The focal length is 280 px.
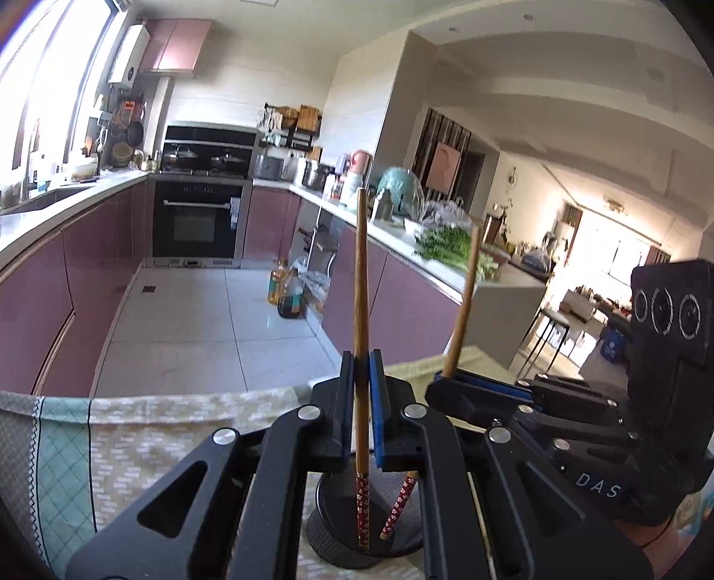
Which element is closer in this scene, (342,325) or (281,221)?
(342,325)

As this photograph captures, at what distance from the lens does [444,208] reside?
3.764 feet

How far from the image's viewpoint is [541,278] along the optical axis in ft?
6.225

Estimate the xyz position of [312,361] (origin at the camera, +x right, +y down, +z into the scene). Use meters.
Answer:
(-0.265, 0.414, 1.507)

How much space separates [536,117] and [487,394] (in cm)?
354.5

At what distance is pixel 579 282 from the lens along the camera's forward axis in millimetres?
4864

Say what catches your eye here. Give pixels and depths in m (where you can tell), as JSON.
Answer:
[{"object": "black mesh cup", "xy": [339, 518]}, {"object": "wooden chopstick", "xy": [360, 286], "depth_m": 0.130}, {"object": "patterned cloth", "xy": [134, 446]}, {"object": "teal band", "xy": [58, 469]}]

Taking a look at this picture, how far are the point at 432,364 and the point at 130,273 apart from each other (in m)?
2.089

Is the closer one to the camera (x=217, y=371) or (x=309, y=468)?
(x=309, y=468)

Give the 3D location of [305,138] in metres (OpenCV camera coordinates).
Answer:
(-0.546, -1.527, 2.476)

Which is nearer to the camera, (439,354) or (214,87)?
(439,354)

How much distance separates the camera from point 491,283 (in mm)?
780

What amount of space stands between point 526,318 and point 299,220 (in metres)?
1.671

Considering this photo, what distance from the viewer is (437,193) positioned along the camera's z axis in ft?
11.869

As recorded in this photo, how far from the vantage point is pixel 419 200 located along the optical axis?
5.619 ft

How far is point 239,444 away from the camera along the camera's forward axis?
0.062 metres

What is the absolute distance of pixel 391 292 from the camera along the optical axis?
3.337 feet

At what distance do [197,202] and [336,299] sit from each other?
1.442 metres
